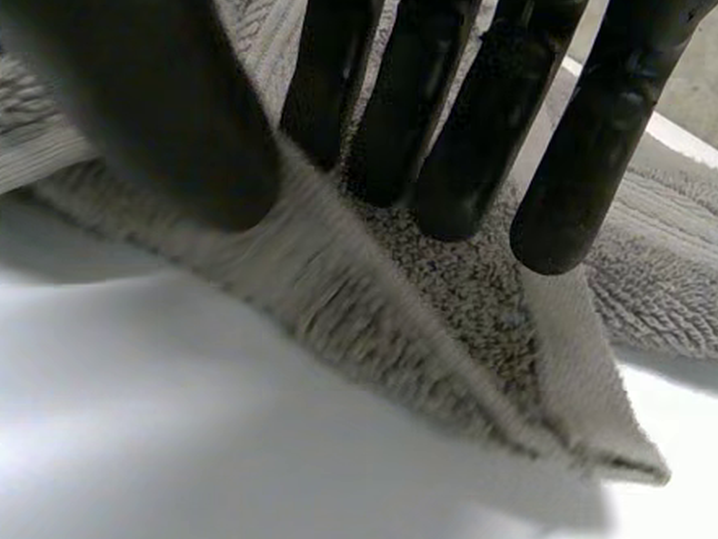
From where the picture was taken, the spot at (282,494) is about 0.095 meters away.
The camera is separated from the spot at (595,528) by 0.116 meters.
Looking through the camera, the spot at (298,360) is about 0.114 meters away.
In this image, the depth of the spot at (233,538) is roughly 0.088 meters.
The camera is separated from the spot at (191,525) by 0.087 meters.
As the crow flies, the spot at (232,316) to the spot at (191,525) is 0.039 meters.
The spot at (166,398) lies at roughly 0.100 meters from the camera.
